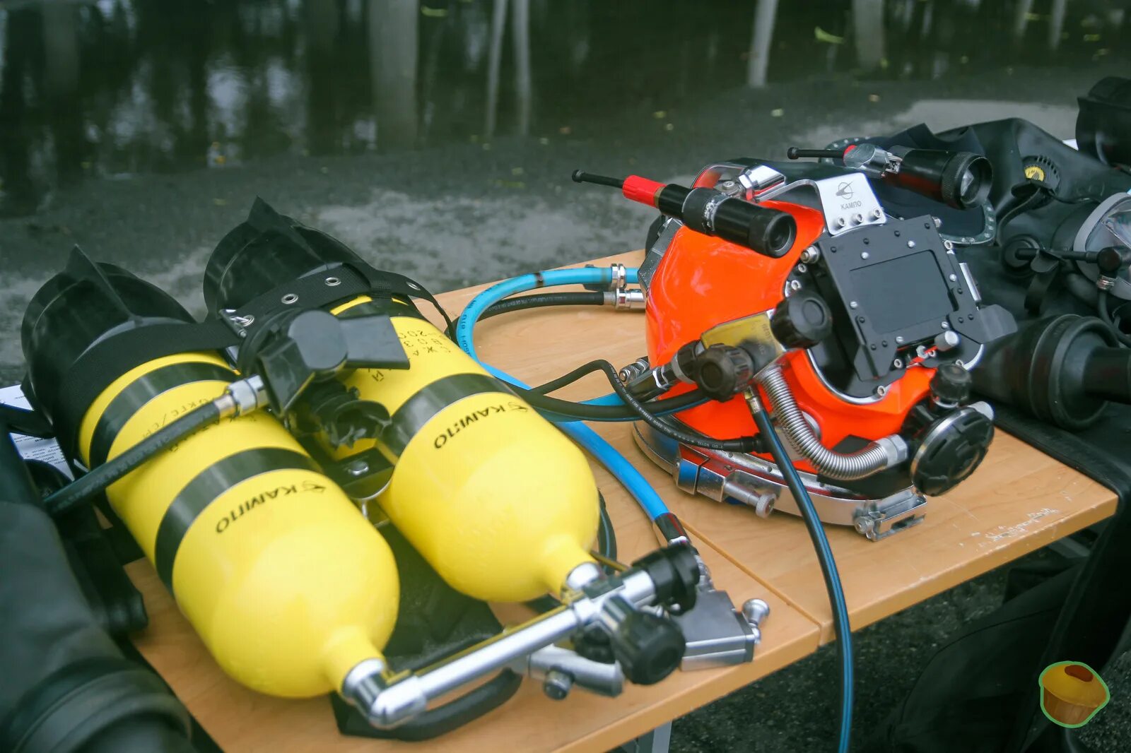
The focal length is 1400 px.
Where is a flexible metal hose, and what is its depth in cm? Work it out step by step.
Position in the image: (813, 444)
Endpoints: (758, 382), (879, 470)
Size in pixels = √((879 − 758)² + (470 − 382)²) = 150 px
Real size ≈ 12.8 cm
Distance = focal length × real size / size in pixels = 1400 × 12.8 / 150 = 119.5 cm
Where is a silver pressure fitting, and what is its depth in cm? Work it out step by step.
Position in the image: (489, 653)
Endpoints: (358, 708), (654, 583)
Size in pixels = √((654 − 358)² + (708 − 583)²) = 321 px
Real size ≈ 21.7 cm
Distance = focal length × real size / size in pixels = 1400 × 21.7 / 321 = 94.6 cm
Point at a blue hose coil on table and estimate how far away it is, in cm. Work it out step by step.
Position in the image: (567, 427)
Endpoints: (506, 282), (653, 519)
Size in pixels = √((653 − 506)² + (519 − 282)²) = 279 px
Real size ≈ 27.4 cm
Distance = focal length × real size / size in pixels = 1400 × 27.4 / 279 = 137.5 cm
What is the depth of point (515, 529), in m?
1.025
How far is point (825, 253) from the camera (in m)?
1.194
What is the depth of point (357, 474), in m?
1.089
